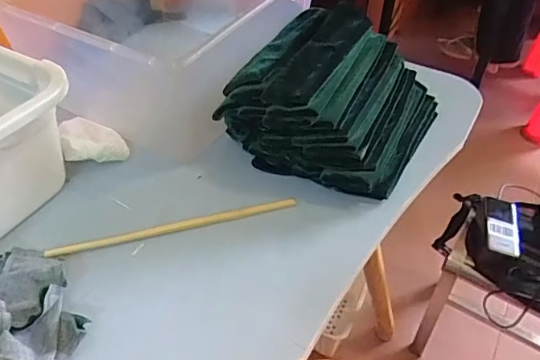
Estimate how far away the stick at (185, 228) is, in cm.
43.8
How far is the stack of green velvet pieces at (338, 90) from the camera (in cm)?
50.1
